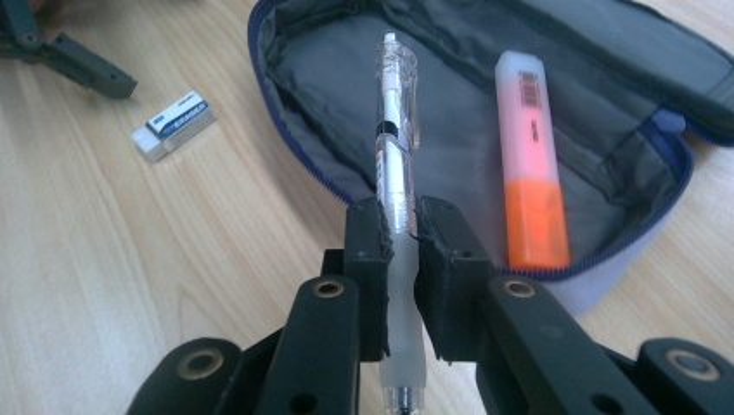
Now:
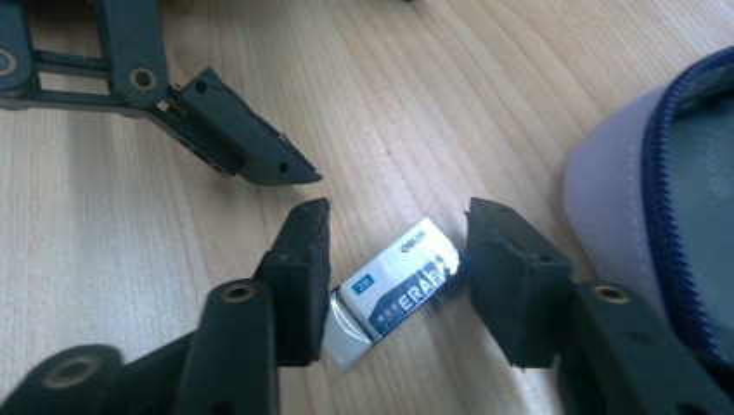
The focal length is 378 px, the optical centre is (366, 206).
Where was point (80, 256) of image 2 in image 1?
[16, 149]
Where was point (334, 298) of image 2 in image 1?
[146, 128]
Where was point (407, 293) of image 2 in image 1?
[179, 119]
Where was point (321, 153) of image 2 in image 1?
[144, 80]
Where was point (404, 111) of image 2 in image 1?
[189, 52]
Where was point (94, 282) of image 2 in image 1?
[26, 158]
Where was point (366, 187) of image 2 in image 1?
[169, 90]
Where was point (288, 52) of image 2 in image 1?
[123, 36]
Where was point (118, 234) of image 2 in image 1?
[36, 136]
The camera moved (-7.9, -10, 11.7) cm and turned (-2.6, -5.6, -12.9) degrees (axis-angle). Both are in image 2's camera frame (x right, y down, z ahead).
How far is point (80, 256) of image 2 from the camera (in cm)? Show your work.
Same point in image 1: (16, 149)
Lens distortion: small
Corrected for the turn = (16, 149) rotated by (2.6, 5.6, 12.9) degrees = (97, 69)
Disparity in y = 69 - 256 = -187 px
Pixels from centre = 69 - 206 = -137 px
Depth = (focal length * move down - pixels from centre * move ahead) / disparity = (378 * (-10) - (-137) * 11.7) / (-187) = (-3780 - (-1602.9)) / (-187) = -2177.1 / (-187) = 11.6 cm
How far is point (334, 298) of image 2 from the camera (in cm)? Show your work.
Same point in image 1: (146, 128)
Lens distortion: small
Corrected for the turn = (146, 128) rotated by (2.6, 5.6, 12.9) degrees = (214, 73)
Disparity in y = 73 - 298 = -225 px
Pixels from centre = 73 - 206 = -133 px
Depth = (focal length * move down - pixels from centre * move ahead) / disparity = (378 * (-10) - (-133) * 11.7) / (-225) = (-3780 - (-1556.1)) / (-225) = -2223.9 / (-225) = 9.9 cm
